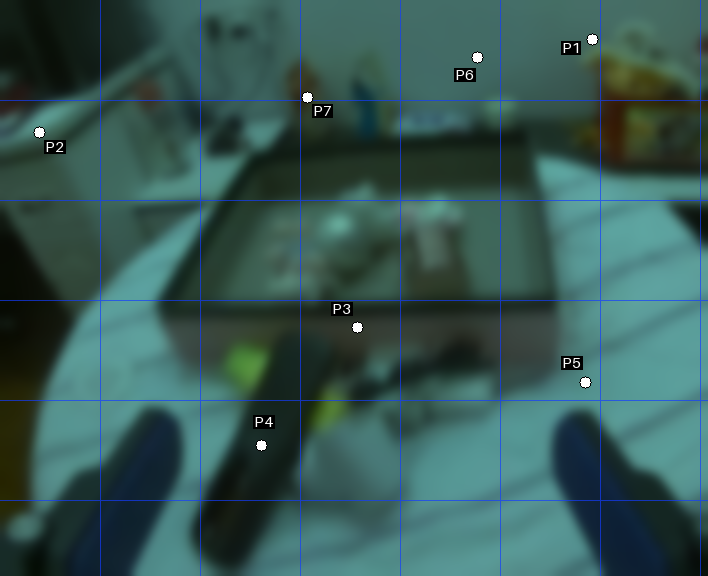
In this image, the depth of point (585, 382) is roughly 32.2 cm.
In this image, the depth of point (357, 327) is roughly 35.3 cm.
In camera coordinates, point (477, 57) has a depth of 123.3 cm.
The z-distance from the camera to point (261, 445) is 29.6 cm.
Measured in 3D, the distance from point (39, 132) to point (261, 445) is 104.8 cm.
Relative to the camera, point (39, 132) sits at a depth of 100.9 cm.
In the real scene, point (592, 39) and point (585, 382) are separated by 112.0 cm, point to point.
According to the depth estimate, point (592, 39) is 111.9 cm from the camera.
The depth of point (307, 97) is 130.1 cm.
